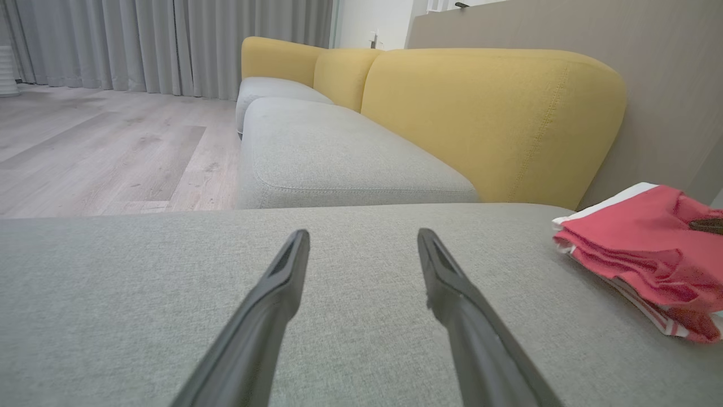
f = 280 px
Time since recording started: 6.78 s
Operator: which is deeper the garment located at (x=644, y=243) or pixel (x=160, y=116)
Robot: Checking the garment located at (x=644, y=243) against pixel (x=160, y=116), the farther from the camera turns out to be pixel (x=160, y=116).
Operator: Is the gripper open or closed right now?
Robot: The gripper is open, with a clear gap between its two fingers.
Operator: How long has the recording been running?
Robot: The recording has been running for 6.78 s.
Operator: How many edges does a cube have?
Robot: Twelve edges
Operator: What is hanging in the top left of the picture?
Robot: A grey curtain
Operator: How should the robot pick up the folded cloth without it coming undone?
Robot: Grip all the folded layers together and lift slowly, keeping the stack level.
